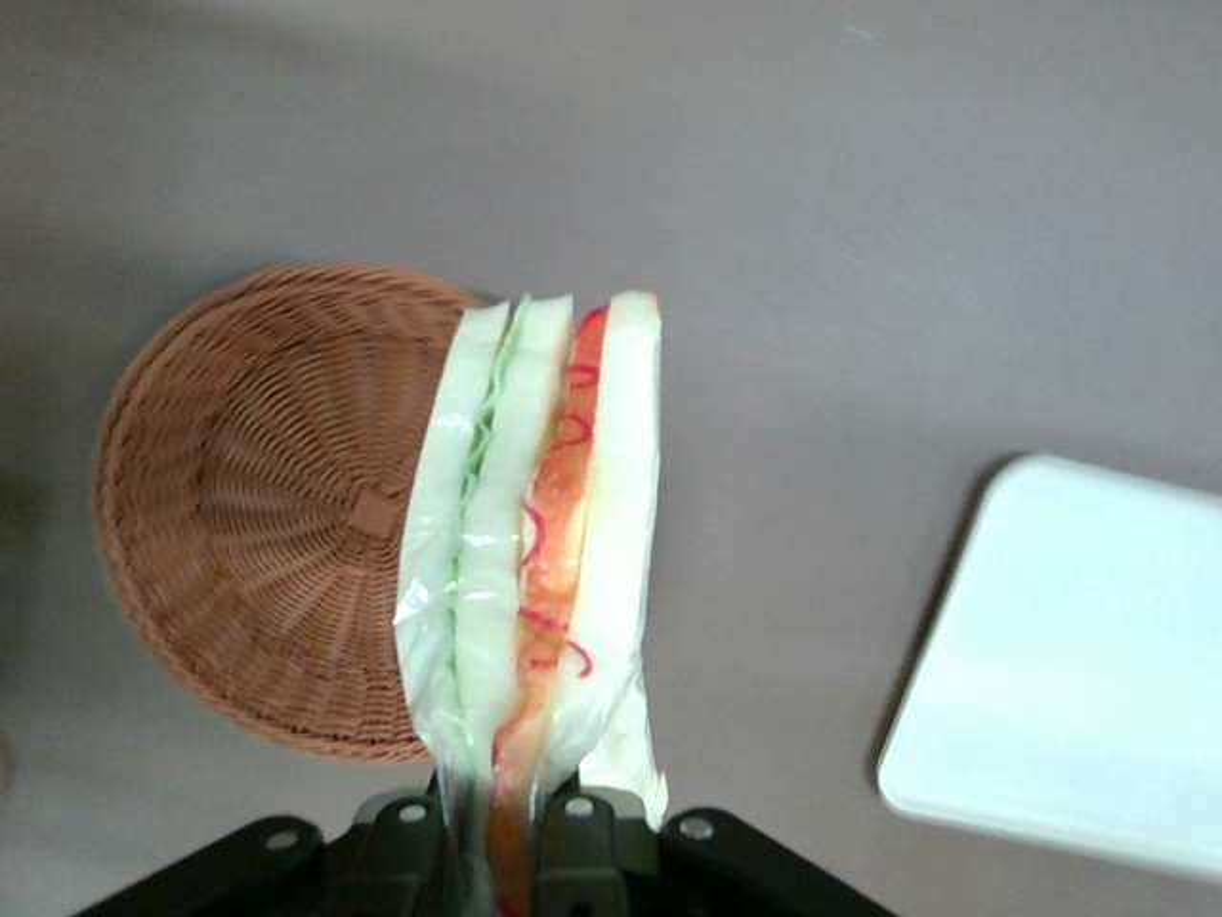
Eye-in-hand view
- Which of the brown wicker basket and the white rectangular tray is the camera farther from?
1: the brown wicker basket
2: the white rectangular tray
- 2
